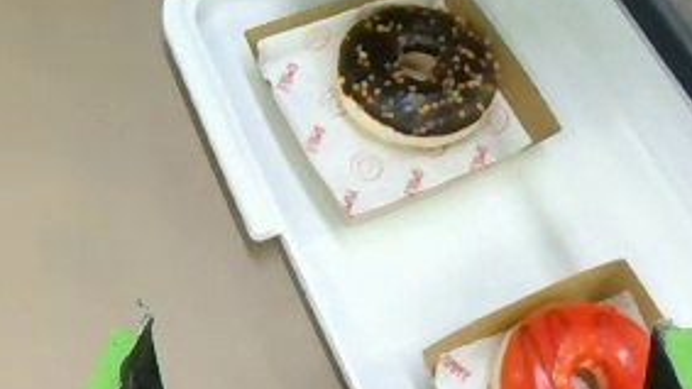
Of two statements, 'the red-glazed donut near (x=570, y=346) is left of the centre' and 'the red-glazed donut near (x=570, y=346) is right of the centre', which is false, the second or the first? The first.
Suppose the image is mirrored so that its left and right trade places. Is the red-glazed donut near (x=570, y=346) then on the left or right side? Left.
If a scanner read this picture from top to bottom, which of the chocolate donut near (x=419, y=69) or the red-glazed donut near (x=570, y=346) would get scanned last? The red-glazed donut.
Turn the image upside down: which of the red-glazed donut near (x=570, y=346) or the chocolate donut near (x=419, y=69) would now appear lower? The chocolate donut.
